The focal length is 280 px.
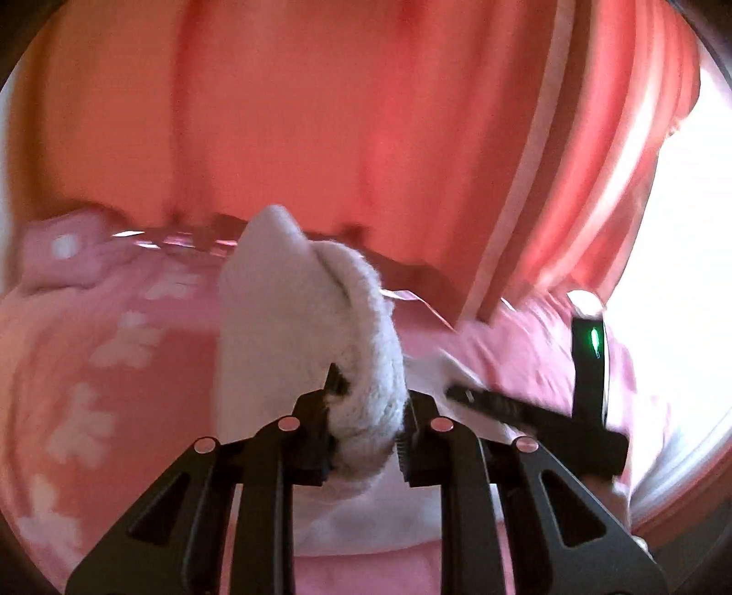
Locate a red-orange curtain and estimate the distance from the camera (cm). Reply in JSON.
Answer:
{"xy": [343, 115], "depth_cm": 33.3}

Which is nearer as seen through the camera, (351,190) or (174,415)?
(174,415)

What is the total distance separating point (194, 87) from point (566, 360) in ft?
2.83

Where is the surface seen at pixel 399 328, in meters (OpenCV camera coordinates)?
(0.060, 0.045, 0.456)

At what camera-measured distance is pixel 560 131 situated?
305 mm

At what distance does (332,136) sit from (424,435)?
402mm

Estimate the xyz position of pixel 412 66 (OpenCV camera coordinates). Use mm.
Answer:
(68, -321, 283)

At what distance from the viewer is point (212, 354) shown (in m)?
0.31

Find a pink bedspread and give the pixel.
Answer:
(92, 348)

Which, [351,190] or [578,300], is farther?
[578,300]

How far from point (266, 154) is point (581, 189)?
661 millimetres

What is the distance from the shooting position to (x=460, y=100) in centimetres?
30.9

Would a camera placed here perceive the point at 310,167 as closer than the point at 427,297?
Yes

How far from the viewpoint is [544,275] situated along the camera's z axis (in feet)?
2.05

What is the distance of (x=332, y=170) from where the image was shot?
1.320 ft

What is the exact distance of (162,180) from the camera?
0.33 metres

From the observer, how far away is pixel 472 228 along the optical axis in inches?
16.41

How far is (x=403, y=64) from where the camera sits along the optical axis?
0.919 feet

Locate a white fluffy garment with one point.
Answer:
(298, 330)

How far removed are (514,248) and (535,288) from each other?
26.6 centimetres
